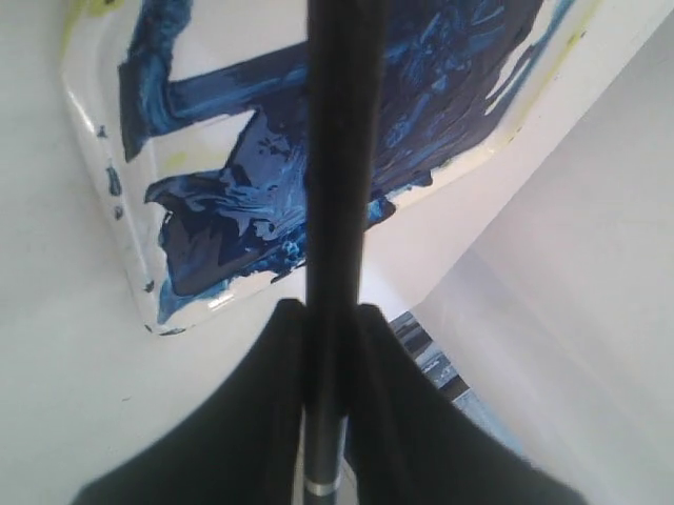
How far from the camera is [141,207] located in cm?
16.6

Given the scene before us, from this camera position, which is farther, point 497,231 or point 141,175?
point 497,231

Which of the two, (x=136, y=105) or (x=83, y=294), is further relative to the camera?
(x=83, y=294)

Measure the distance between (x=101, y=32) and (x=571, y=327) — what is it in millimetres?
620

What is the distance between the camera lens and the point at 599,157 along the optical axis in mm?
520

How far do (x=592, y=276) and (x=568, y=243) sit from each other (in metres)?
0.043

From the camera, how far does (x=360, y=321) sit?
0.352 feet

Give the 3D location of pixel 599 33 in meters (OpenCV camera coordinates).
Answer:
(0.169, -0.125, 0.335)

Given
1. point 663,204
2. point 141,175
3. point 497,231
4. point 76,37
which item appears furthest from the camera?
point 497,231

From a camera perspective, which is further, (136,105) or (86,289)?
(86,289)

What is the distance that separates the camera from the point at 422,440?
7.1 cm

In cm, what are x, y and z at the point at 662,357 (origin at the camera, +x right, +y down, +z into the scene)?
(33.4, 13.1, 53.4)

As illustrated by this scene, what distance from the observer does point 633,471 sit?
607 mm

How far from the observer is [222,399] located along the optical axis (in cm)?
8.0

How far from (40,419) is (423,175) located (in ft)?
0.766

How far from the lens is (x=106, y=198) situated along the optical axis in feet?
0.511

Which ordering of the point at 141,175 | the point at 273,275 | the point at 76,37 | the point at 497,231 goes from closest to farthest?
the point at 76,37 → the point at 141,175 → the point at 273,275 → the point at 497,231

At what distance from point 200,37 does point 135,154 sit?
0.038 m

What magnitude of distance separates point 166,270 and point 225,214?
32 mm

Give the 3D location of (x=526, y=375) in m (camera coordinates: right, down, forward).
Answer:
(0.253, 0.195, 0.695)

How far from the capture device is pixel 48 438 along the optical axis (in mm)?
265

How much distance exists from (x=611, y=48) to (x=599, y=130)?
153 mm

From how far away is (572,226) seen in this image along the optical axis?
0.571m
